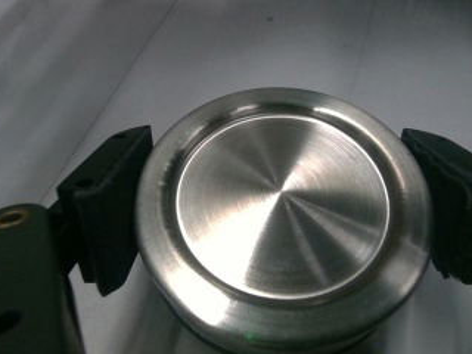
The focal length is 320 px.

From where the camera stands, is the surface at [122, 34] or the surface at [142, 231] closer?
The surface at [142, 231]
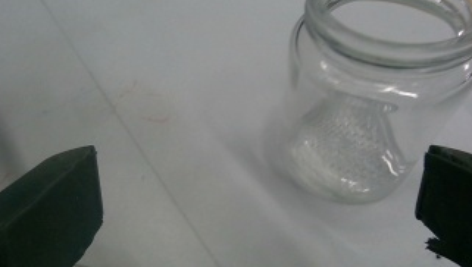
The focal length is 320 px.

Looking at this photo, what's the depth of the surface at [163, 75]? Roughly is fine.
Approximately 10 in
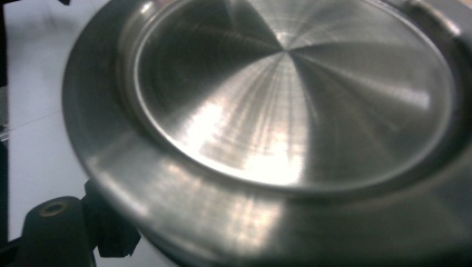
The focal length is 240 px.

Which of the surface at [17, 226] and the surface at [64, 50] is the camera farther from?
The surface at [64, 50]
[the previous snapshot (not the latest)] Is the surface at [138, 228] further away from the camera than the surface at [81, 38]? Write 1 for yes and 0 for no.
0
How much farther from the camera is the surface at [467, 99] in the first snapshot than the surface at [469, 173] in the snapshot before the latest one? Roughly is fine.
2 in
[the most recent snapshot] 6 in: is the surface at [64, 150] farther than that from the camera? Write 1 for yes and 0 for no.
1
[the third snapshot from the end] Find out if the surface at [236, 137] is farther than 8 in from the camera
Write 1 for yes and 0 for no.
0
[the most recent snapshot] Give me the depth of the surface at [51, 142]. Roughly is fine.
Approximately 8 in
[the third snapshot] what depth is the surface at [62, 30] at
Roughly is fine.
Approximately 12 in
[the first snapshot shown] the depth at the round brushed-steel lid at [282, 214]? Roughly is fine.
Approximately 3 in
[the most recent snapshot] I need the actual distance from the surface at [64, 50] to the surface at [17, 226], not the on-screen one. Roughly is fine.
Approximately 8 in
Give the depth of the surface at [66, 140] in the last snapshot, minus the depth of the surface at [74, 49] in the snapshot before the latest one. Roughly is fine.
-3 in
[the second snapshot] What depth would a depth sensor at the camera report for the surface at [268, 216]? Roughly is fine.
Approximately 7 in
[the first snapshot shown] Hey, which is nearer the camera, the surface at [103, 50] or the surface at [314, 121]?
The surface at [314, 121]
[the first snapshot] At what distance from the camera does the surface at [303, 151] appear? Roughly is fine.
Approximately 3 in
